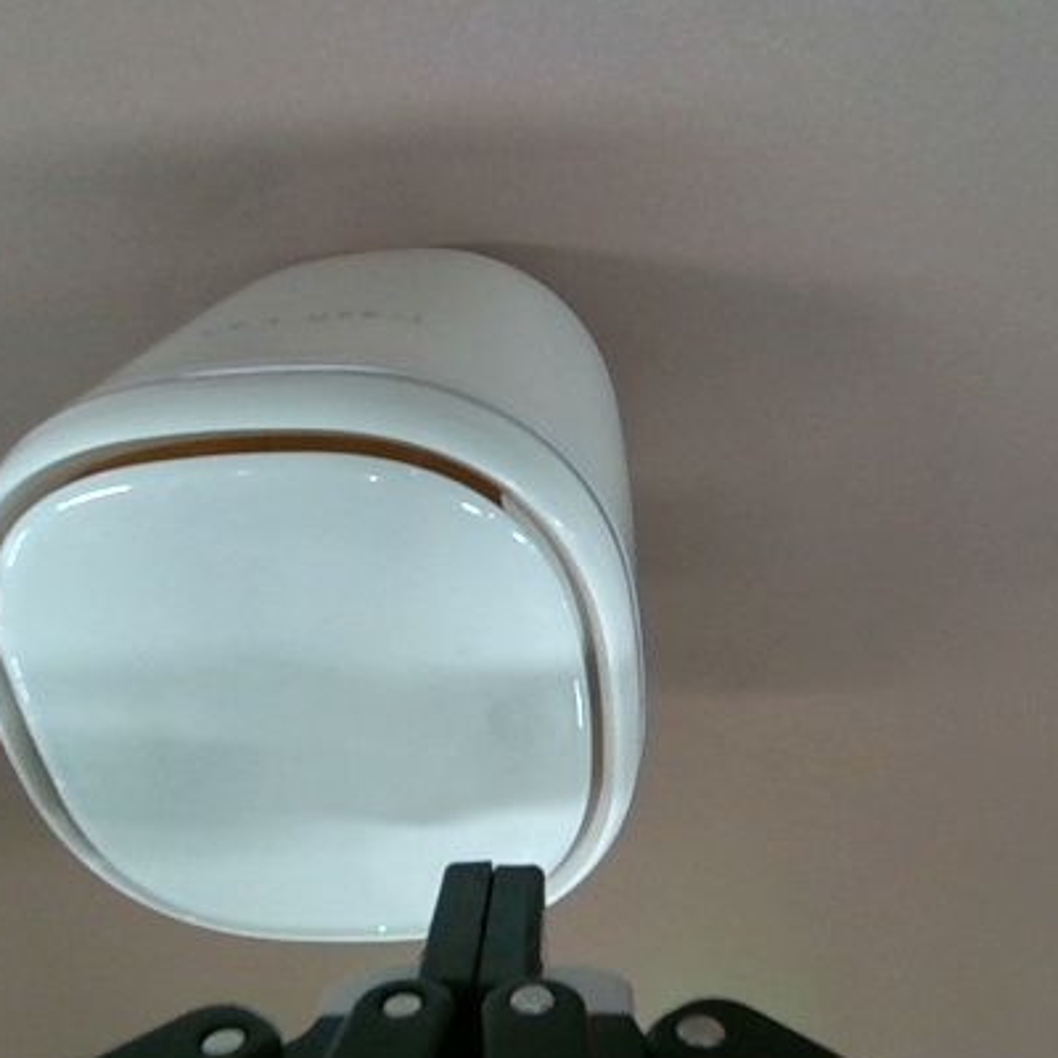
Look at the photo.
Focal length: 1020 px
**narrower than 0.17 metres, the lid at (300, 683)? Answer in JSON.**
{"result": true}

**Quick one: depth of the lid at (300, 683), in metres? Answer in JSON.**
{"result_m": 0.198}

